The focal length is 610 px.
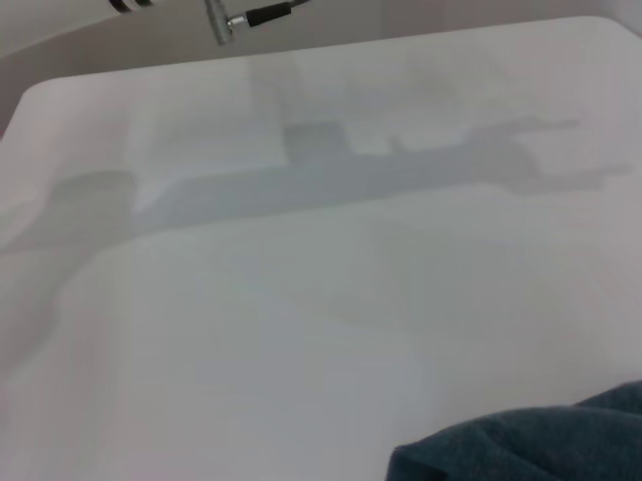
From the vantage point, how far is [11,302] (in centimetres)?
35.5

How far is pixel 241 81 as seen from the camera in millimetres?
552

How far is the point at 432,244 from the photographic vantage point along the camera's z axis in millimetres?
376

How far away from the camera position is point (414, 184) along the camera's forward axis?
42.2 centimetres

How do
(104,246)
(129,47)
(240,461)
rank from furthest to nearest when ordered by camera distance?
(129,47), (104,246), (240,461)

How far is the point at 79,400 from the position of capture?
0.991ft

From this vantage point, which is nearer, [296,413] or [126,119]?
[296,413]

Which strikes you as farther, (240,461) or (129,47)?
(129,47)

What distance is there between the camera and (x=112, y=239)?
15.52 inches

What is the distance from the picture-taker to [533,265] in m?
0.36

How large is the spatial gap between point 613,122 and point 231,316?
324 millimetres

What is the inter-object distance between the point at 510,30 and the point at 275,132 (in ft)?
0.89

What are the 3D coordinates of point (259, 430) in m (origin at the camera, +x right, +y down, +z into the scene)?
(-0.032, 0.088, 0.285)

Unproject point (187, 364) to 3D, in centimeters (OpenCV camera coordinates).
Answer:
(-7.3, 6.3, 31.6)

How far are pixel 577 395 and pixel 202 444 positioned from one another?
7.02 inches

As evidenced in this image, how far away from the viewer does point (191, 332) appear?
0.33m

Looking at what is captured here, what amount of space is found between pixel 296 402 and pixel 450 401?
74mm

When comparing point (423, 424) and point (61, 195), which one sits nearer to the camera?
point (423, 424)

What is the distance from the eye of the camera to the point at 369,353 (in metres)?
0.32

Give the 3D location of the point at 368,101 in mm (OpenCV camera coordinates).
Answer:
(34, -118, 510)

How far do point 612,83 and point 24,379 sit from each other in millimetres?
476

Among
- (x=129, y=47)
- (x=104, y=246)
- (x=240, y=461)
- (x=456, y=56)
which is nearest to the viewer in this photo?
(x=240, y=461)

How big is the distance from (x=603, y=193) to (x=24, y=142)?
43.7 centimetres
